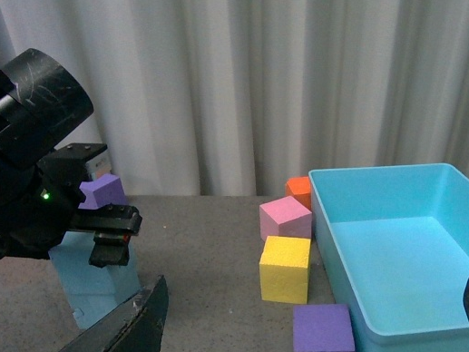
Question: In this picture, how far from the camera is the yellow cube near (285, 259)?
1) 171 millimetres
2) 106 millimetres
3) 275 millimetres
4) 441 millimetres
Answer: 4

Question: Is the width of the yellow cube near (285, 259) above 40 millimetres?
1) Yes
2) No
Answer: 1

